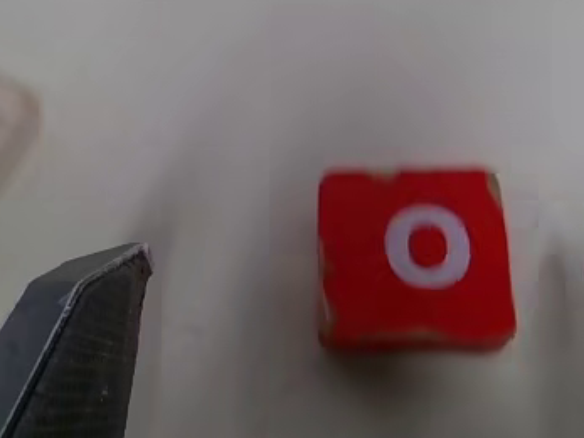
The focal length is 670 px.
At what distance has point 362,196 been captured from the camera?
0.375 feet

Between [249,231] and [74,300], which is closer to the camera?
[74,300]

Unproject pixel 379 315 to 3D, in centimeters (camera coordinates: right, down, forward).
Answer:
(1.4, 1.5, 10.5)

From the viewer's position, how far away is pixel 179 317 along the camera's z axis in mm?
113

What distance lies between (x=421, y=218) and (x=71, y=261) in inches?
2.22

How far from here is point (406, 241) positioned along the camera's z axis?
4.32 inches

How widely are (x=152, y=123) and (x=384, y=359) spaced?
6.4 cm

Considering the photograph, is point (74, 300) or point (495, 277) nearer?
point (74, 300)

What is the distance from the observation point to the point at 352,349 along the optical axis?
10.8cm

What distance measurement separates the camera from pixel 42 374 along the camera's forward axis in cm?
6.4

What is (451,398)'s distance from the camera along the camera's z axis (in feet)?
0.348

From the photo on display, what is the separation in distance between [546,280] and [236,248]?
2.10 inches

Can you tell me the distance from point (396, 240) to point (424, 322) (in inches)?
0.56

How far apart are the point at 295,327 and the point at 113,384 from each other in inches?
1.45

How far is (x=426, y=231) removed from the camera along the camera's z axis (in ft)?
0.362

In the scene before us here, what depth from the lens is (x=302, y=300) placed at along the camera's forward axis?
114 mm

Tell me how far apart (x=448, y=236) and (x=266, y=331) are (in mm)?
34

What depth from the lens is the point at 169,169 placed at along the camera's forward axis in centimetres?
12.6

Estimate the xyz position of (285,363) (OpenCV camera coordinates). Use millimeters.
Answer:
(-1, 24, 109)

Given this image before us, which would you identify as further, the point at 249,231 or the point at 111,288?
the point at 249,231

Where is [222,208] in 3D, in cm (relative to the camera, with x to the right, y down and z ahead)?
(-1.3, -0.2, 12.2)
